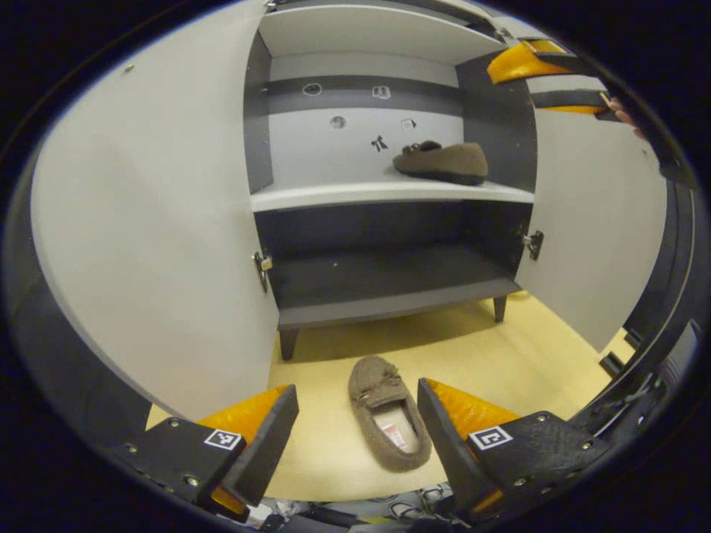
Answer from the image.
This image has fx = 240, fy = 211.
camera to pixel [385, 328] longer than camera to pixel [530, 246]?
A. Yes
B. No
A. Yes
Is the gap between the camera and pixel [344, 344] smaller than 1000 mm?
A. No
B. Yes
B. Yes
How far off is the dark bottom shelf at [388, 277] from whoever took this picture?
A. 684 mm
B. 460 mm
B. 460 mm
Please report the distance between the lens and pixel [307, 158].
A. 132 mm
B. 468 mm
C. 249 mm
B. 468 mm
